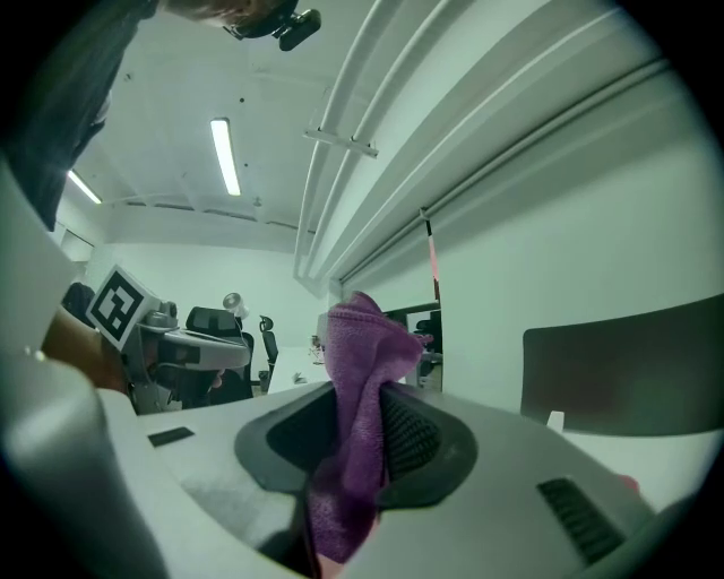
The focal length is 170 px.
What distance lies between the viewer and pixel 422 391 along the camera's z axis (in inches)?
3.36

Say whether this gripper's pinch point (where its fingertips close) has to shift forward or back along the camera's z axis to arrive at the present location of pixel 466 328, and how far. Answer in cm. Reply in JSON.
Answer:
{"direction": "forward", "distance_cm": 63.1}

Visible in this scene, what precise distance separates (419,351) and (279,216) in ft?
11.91

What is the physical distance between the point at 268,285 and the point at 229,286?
67.2cm

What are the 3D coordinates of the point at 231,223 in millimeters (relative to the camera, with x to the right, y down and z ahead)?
(-2424, -1341, 2591)

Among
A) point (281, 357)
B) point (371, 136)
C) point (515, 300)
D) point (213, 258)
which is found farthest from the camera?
point (213, 258)

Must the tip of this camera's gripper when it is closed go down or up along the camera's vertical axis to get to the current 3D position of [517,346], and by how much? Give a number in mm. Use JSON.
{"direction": "down", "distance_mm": 145}

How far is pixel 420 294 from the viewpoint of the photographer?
1062 millimetres

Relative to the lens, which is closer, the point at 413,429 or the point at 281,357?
the point at 413,429

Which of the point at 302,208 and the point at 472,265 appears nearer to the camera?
the point at 472,265

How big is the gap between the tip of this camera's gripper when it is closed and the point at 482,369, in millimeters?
802

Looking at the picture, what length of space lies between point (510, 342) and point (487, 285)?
26.1 centimetres

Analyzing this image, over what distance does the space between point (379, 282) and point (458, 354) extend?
3.110 feet

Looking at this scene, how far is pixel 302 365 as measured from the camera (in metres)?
1.17

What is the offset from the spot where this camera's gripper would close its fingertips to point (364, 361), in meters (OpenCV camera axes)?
(0.009, -0.014, -0.010)

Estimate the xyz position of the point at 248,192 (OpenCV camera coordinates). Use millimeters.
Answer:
(-1912, -1731, 2319)

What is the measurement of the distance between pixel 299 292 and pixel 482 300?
9.112 ft

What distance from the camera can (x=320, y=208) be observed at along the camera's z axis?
9.396ft

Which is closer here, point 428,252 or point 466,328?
point 466,328

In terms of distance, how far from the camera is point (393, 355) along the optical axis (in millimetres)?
103

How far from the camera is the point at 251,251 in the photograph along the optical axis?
8.801 feet

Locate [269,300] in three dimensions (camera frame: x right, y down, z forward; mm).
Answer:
(-1545, 84, 2671)

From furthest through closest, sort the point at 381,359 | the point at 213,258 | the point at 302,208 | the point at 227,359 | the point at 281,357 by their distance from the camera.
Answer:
the point at 213,258 → the point at 281,357 → the point at 302,208 → the point at 227,359 → the point at 381,359

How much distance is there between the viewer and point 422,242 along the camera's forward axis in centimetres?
105.9

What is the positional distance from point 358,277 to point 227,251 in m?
2.40

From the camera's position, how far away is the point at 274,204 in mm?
2659

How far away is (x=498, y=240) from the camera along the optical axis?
608mm
